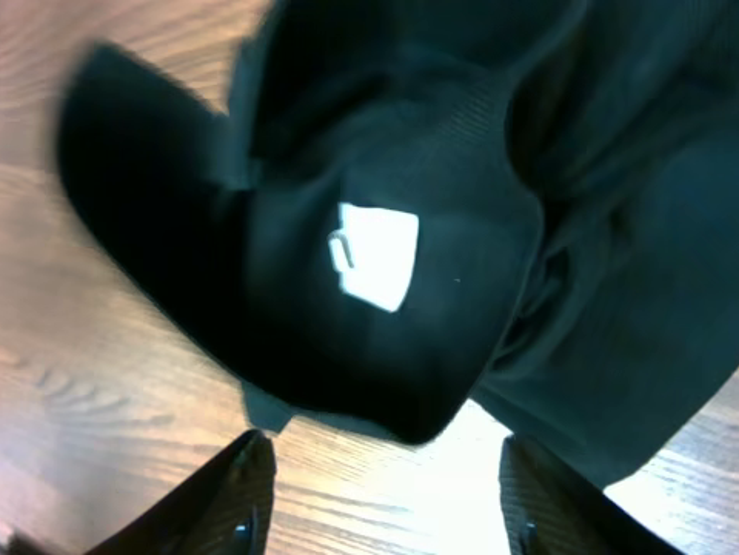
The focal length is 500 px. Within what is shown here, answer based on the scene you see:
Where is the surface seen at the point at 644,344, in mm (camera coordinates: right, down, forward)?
(96, 23, 170)

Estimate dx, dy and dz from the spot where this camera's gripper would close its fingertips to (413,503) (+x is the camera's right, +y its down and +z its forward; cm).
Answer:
(2.1, 8.6, 17.1)

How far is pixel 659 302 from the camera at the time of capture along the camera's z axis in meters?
0.168

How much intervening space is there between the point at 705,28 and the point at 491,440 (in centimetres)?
18.4

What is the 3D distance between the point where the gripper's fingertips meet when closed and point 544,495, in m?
0.033

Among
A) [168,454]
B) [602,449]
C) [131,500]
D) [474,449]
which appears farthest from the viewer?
[131,500]

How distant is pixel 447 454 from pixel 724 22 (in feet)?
0.686

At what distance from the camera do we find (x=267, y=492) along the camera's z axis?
0.095 meters

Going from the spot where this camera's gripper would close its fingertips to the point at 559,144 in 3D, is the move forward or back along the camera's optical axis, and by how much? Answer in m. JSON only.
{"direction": "forward", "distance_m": 0.069}

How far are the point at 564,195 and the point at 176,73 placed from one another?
23.1cm

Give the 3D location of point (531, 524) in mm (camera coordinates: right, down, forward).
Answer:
(25, 39, 77)

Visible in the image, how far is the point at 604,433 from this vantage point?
17.8cm

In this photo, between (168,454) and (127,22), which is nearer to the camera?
(127,22)

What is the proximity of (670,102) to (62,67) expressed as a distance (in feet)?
1.175

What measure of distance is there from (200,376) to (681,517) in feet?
0.895

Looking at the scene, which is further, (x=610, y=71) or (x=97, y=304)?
(x=97, y=304)

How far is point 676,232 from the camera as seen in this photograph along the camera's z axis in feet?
0.546

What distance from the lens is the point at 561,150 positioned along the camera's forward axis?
6.47 inches

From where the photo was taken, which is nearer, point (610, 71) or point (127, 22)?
point (610, 71)

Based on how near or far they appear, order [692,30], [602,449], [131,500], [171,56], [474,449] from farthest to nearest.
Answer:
1. [131,500]
2. [171,56]
3. [474,449]
4. [602,449]
5. [692,30]

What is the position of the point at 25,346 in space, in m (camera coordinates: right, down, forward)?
(-0.290, 0.058, 0.428)

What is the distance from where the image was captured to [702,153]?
0.534ft

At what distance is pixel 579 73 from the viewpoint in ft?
0.524

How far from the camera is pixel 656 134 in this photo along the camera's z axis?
0.162 metres

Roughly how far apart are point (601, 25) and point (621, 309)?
9.4 centimetres

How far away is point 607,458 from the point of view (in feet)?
0.600

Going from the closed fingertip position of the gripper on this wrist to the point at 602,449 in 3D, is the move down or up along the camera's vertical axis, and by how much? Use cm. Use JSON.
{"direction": "down", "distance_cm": 2.9}
